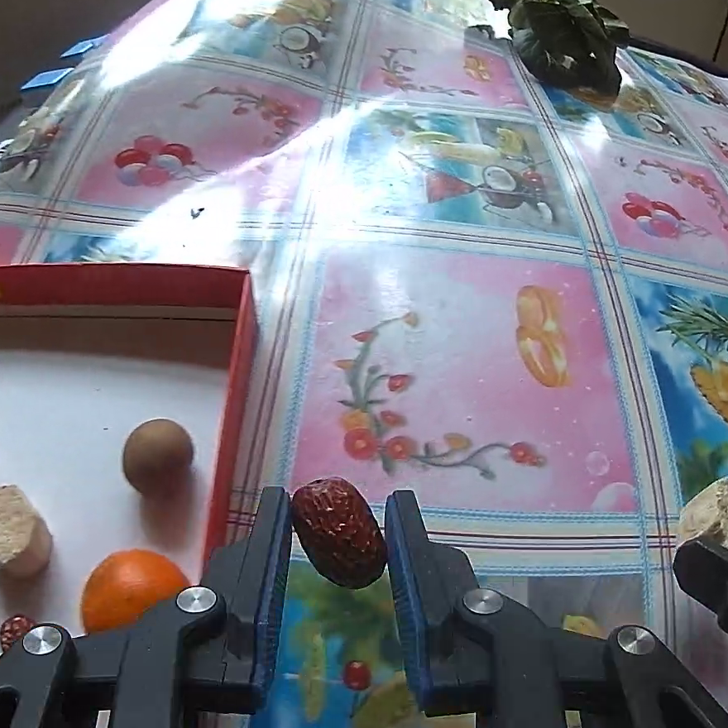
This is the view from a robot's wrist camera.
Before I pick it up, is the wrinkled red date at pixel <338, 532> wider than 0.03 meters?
no

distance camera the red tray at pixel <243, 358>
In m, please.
0.174 meters

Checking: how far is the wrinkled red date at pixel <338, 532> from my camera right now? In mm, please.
112 millimeters

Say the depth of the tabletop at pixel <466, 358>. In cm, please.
19.8 centimeters

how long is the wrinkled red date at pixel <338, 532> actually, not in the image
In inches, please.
1.1 inches

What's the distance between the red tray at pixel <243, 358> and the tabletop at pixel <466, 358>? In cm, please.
8.7 centimeters

